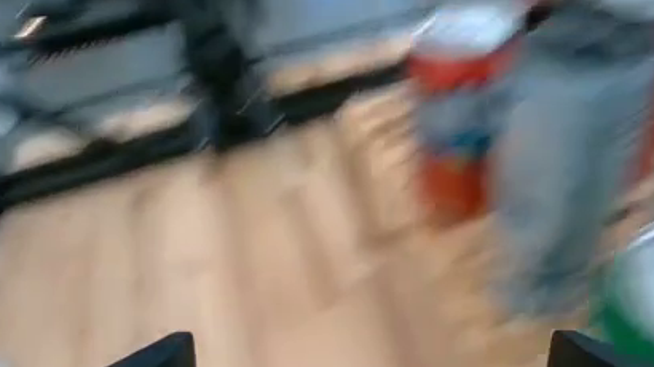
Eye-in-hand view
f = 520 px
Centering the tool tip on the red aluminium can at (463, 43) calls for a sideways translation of 0.06 metres right.
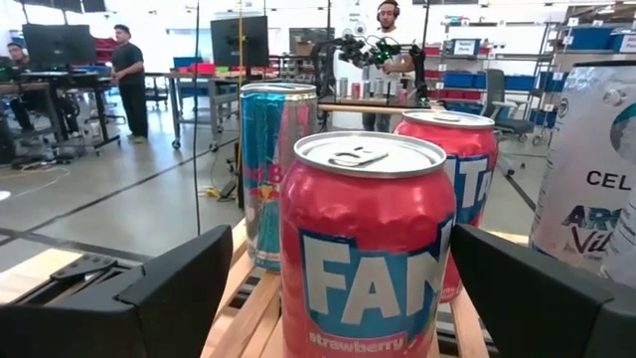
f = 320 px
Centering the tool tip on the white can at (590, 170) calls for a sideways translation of 0.13 metres right.
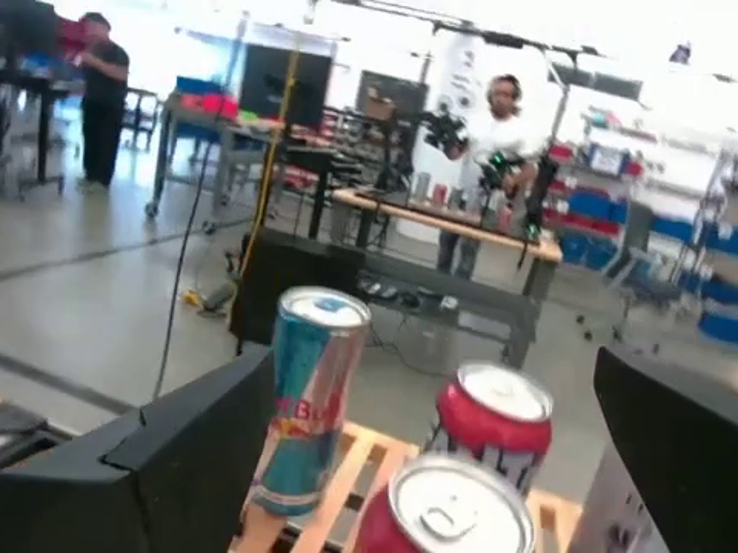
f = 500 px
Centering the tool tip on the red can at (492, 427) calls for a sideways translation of 0.04 metres right.
